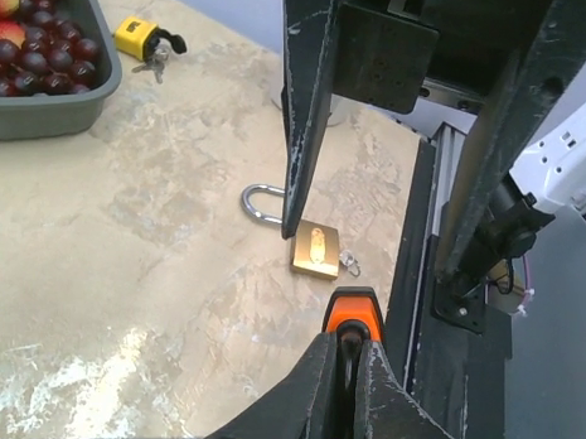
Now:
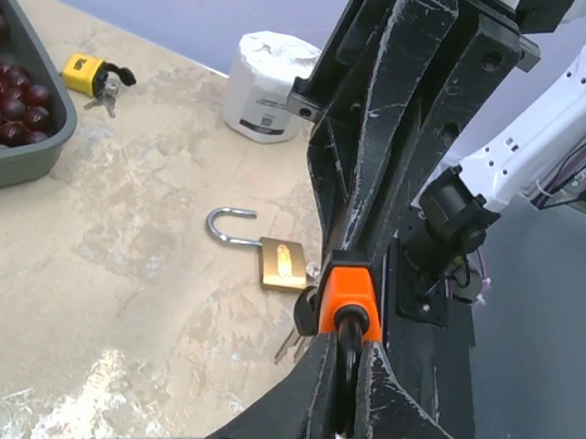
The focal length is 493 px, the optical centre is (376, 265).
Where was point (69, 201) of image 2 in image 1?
[105, 159]
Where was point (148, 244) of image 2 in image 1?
[179, 211]
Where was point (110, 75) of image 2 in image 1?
[161, 41]
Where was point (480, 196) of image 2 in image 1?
[530, 195]
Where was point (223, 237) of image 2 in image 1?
[257, 214]
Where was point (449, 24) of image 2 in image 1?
moved
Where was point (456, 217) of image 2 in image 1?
[503, 216]
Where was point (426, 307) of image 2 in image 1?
[463, 311]
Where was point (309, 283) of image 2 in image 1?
[341, 271]
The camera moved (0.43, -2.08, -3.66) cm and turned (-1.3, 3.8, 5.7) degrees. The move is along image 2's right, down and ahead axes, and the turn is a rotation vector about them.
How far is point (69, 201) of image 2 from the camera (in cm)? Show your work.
In image 1: (105, 159)
Lens distortion: small
With the camera's turn undone = (105, 159) rotated by (1.3, -3.8, -5.7) degrees = (49, 173)
Disparity in y = 173 - 201 = -28 px
Pixels from centre = 173 - 265 = -92 px
Depth = (focal length * move down - pixels from centre * move ahead) / disparity = (493 * (-2.08) - (-92) * (-3.66)) / (-28) = (-1025.44 - 336.72) / (-28) = -1362.16 / (-28) = 48.6 cm
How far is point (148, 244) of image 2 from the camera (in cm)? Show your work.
In image 1: (179, 211)
Lens distortion: small
With the camera's turn undone = (179, 211) rotated by (1.3, -3.8, -5.7) degrees = (134, 220)
Disparity in y = 220 - 244 = -24 px
Pixels from centre = 220 - 265 = -45 px
Depth = (focal length * move down - pixels from centre * move ahead) / disparity = (493 * (-2.08) - (-45) * (-3.66)) / (-24) = (-1025.44 - 164.7) / (-24) = -1190.14 / (-24) = 49.6 cm
